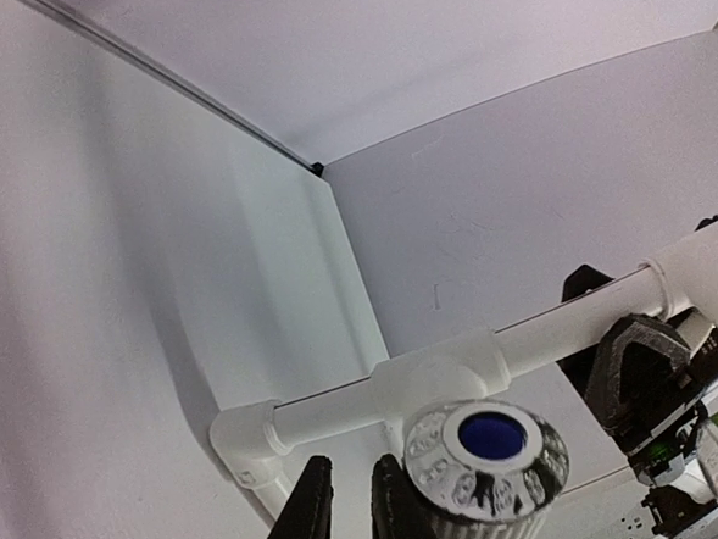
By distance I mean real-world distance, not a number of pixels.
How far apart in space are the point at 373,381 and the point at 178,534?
133 millimetres

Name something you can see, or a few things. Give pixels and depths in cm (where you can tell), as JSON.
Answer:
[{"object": "tee", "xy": [447, 376], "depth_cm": 17.5}, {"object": "white faucet", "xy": [484, 459]}]

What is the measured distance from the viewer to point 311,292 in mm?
480

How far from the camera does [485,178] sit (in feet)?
2.327

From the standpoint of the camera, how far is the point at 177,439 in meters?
0.204

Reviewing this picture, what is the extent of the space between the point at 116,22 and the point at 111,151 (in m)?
0.145

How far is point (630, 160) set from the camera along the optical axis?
0.642 metres

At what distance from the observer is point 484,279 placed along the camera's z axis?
2.314 feet

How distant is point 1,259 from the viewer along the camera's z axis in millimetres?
136

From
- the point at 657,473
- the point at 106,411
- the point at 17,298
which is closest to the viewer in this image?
the point at 17,298

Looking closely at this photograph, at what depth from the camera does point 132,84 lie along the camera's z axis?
26.5 cm

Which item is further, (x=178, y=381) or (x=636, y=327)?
(x=178, y=381)

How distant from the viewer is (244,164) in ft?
1.389

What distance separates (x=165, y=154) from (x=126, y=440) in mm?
212

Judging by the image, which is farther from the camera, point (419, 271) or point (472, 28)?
point (419, 271)

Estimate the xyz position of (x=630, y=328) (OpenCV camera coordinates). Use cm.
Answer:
(11.8, 2.6, 15.3)

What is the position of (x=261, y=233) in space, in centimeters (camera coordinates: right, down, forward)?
(-9.8, -3.6, 40.8)

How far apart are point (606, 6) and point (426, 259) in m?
0.529
